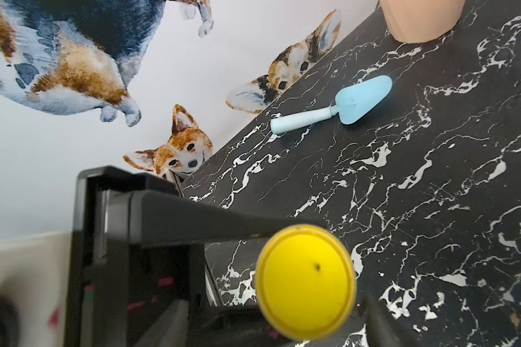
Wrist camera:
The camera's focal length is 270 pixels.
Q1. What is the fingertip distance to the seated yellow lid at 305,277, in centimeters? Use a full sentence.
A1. Measured from the fingertips, the seated yellow lid at 305,277 is 1.8 centimeters away.

